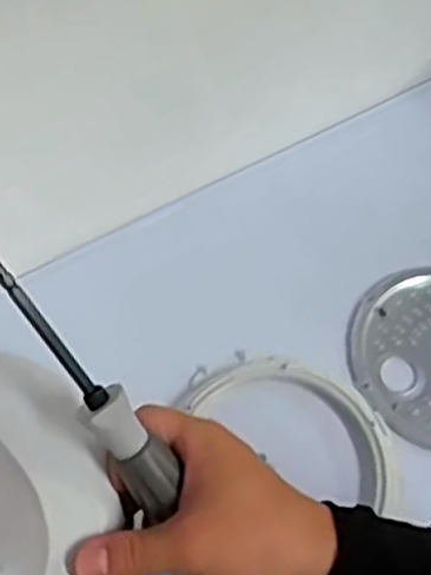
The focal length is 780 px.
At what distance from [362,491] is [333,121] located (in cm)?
49.9

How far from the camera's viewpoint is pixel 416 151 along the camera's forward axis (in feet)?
3.210

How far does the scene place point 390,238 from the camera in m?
1.052

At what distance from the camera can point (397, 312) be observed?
30.60 inches

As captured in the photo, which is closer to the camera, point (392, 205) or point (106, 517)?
point (106, 517)

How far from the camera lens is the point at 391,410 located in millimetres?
711

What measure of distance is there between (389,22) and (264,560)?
0.677 m

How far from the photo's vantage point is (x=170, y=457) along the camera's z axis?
450 mm

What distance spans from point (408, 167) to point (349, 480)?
454 millimetres

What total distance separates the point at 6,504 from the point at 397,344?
1.376 ft

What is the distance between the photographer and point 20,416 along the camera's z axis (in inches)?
18.54

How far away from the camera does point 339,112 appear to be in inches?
38.96

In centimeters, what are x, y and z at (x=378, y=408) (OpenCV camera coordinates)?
(14.6, 10.5, 71.3)

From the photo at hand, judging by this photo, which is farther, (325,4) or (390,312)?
(325,4)

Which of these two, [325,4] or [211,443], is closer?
[211,443]

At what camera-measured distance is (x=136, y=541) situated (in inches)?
16.88

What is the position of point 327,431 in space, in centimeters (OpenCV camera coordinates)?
(9.9, 12.3, 70.6)

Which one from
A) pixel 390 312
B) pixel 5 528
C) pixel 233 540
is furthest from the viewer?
pixel 390 312

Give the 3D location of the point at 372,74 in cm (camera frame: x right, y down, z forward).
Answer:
(19.7, -26.5, 94.4)

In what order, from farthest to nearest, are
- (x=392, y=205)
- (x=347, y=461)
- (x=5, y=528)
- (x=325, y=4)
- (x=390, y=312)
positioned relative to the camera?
1. (x=392, y=205)
2. (x=325, y=4)
3. (x=390, y=312)
4. (x=347, y=461)
5. (x=5, y=528)

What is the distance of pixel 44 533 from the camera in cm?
44.1

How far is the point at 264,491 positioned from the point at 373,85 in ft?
2.156

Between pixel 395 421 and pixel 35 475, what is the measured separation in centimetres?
36.0
